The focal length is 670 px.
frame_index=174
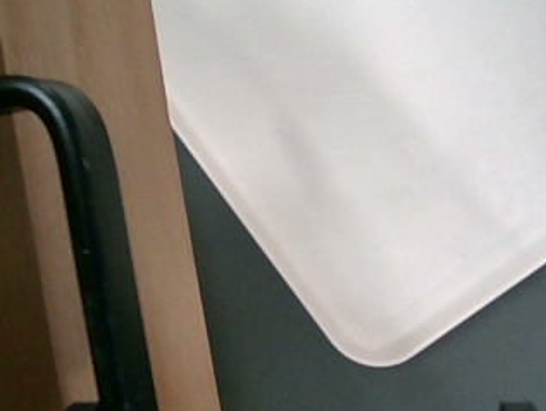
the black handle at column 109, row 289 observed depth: 142 millimetres
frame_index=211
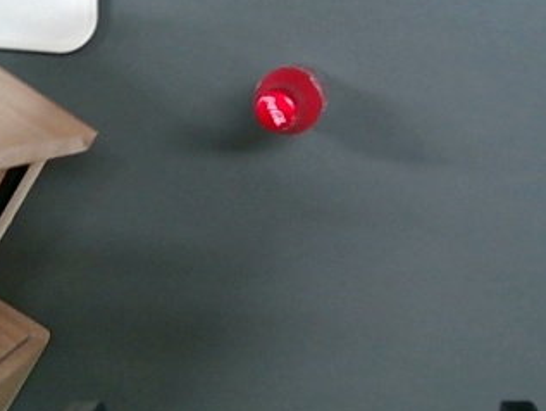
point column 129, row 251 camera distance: 676 millimetres
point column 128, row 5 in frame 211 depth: 620 millimetres
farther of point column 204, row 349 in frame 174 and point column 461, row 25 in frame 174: Point column 461, row 25 in frame 174
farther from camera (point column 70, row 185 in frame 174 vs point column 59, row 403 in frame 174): Point column 59, row 403 in frame 174
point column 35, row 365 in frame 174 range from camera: 166 millimetres
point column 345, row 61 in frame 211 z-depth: 607 millimetres
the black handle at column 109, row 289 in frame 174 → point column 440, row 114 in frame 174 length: 271 millimetres
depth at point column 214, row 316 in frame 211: 681 millimetres
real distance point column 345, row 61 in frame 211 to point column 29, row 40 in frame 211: 295 millimetres
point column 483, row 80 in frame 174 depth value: 360 millimetres
